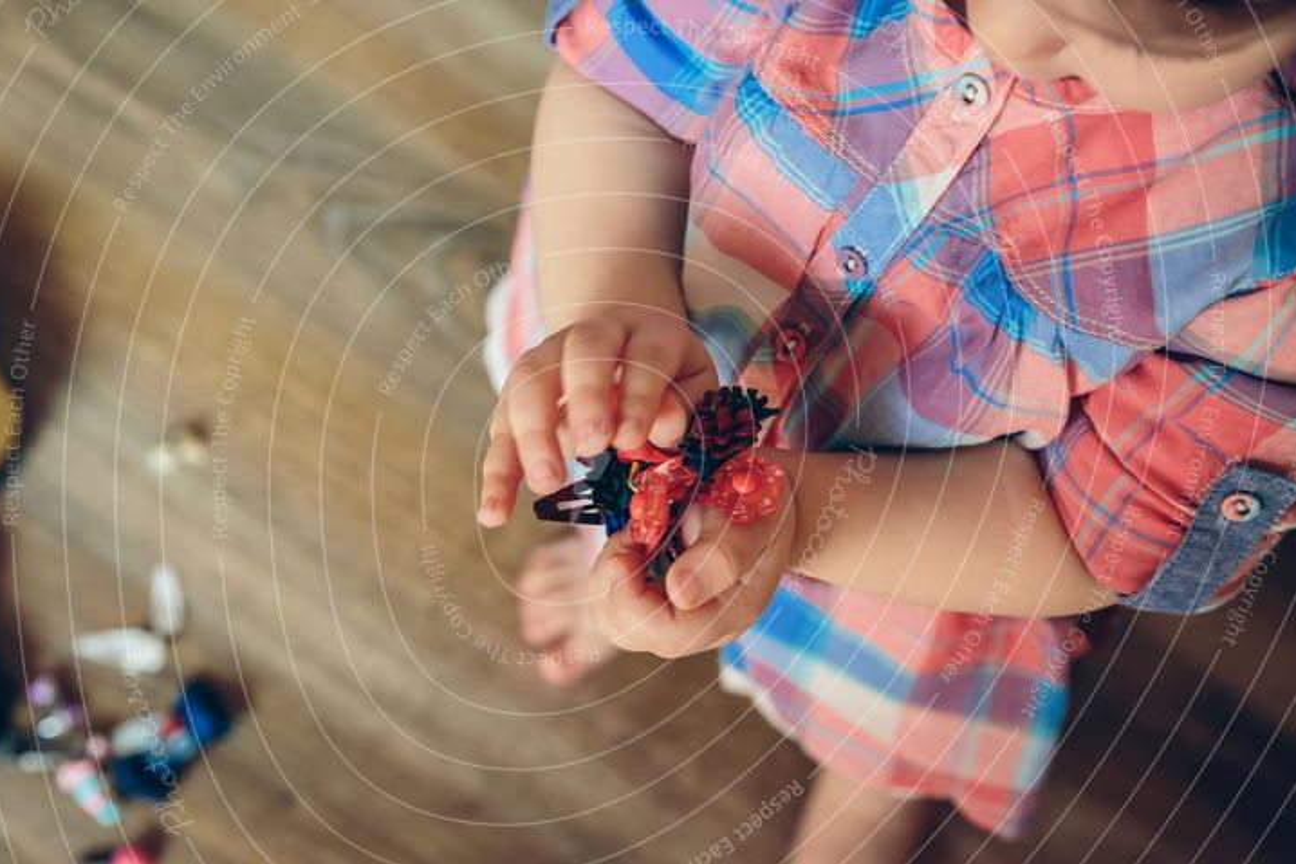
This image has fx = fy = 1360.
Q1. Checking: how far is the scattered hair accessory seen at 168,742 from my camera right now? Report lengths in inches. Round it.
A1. 21

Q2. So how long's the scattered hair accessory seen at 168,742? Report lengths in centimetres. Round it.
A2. 5

